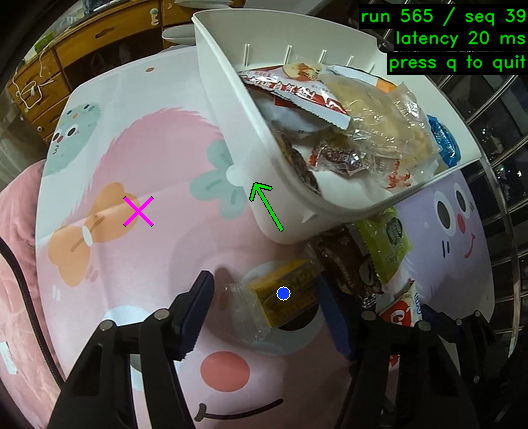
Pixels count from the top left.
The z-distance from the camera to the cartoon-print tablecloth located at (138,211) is 13 cm.
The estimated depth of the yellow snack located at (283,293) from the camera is 13 cm.
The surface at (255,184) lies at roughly 11 cm from the camera.
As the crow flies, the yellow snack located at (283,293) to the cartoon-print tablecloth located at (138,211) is 12 cm.
